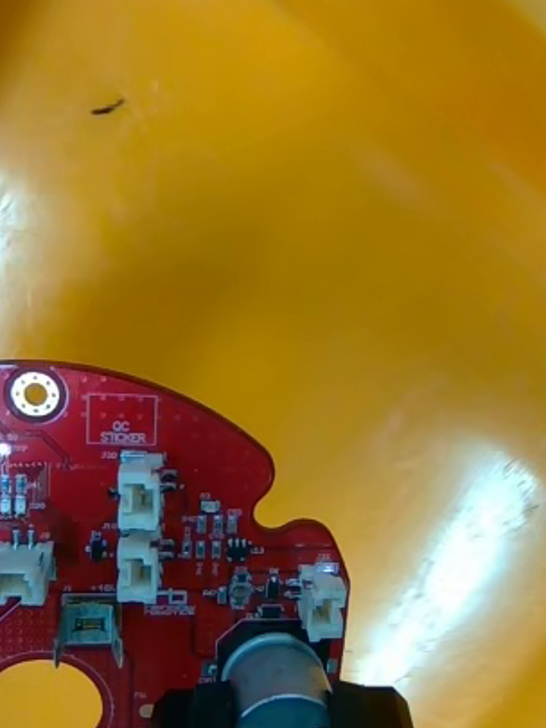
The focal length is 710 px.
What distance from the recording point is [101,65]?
6.28 inches

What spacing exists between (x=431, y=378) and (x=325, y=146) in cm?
6.8

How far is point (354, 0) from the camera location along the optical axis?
0.163m

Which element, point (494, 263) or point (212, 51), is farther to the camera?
point (494, 263)

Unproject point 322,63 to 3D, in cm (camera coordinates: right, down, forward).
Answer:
(1.2, -7.0, 16.6)

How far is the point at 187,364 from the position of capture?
0.181 meters

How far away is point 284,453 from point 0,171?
0.325ft

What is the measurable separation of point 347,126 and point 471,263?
48mm

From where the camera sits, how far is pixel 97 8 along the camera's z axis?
156 mm

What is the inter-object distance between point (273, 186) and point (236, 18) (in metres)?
0.038

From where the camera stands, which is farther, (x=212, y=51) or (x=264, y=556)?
(x=212, y=51)

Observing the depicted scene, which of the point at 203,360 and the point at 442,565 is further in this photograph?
the point at 442,565

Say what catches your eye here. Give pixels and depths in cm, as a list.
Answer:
- red circuit board [69, 540]: 10.8 cm

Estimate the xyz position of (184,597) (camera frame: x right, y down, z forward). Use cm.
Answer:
(-1.4, 3.7, 11.2)

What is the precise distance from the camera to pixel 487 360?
194mm

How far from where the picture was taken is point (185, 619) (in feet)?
0.368

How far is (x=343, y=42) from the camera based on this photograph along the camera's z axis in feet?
0.542

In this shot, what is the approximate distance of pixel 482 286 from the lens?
0.187 m
